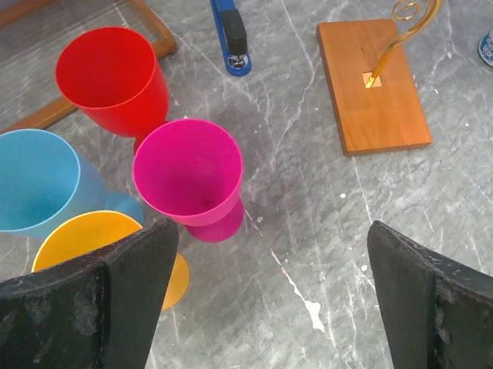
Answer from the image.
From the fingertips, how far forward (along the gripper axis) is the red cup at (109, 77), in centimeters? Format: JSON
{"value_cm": 20.8}

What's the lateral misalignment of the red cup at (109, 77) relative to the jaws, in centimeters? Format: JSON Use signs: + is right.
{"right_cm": -16.9}

